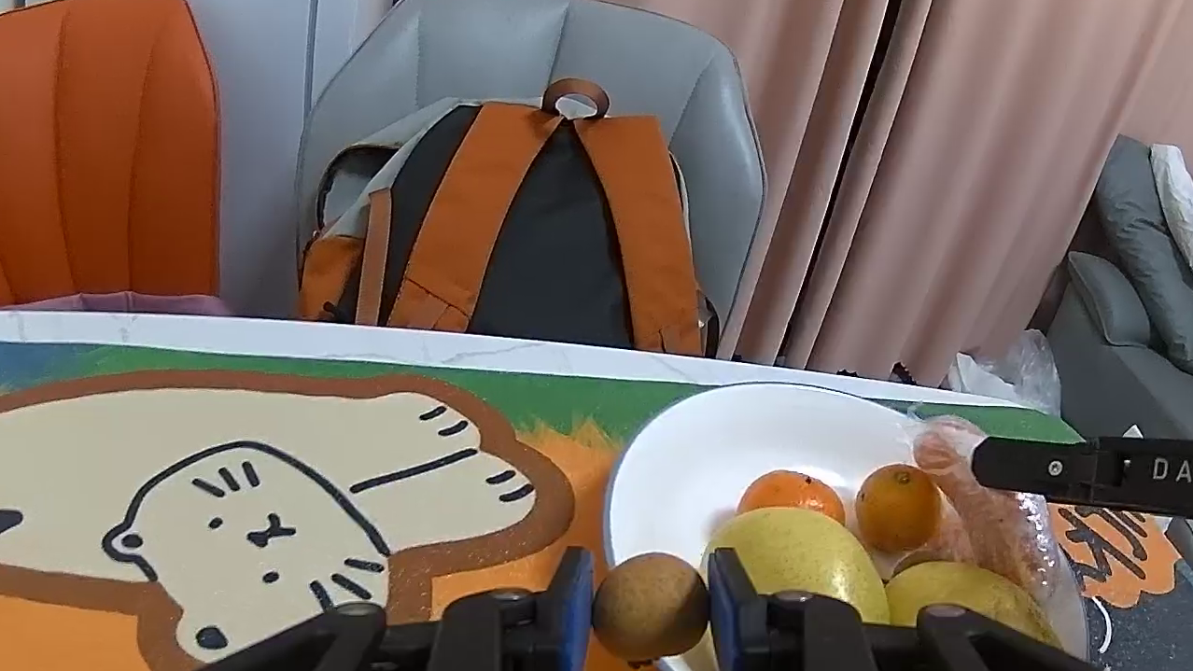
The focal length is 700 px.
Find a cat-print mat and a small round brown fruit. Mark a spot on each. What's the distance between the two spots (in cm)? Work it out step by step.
Cat-print mat: pixel (242, 506), depth ≈ 24.6 cm
Small round brown fruit: pixel (650, 604), depth ≈ 13.0 cm
Difference in the image plane ≈ 16.7 cm
Depth difference = 24.6 - 13.0 = 11.6 cm
Straight-line distance = √(difference in the image plane² + depth difference²) = √(16.7² + 11.6²) = 20.3 cm
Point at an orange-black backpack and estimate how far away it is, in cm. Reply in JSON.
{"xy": [522, 226], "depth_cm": 57.6}
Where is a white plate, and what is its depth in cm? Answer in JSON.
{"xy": [755, 422], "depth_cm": 31.5}
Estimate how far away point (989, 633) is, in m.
0.09
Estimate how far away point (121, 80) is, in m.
0.59
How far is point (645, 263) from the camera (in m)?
0.59
